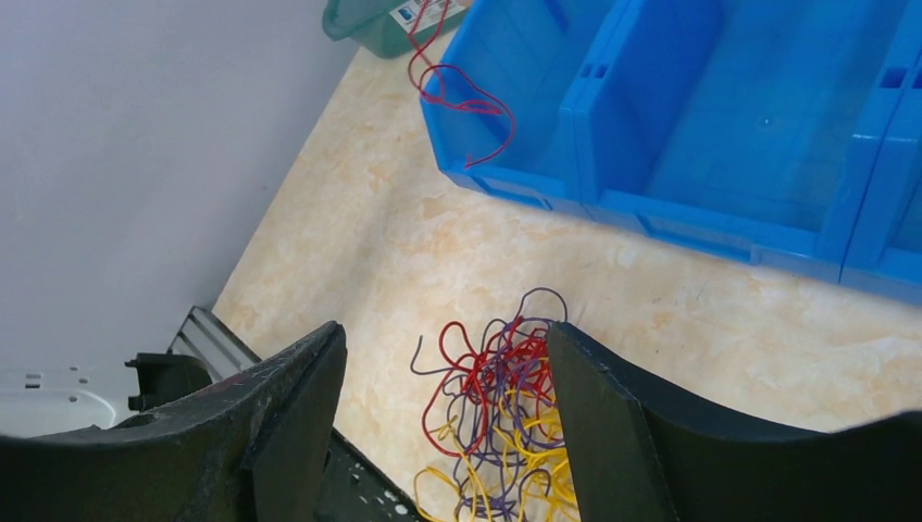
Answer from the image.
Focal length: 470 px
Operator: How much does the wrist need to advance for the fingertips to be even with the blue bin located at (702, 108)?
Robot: 247 millimetres
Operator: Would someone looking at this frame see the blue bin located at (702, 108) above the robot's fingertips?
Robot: yes
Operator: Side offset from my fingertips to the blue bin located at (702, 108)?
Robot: 193 millimetres to the right
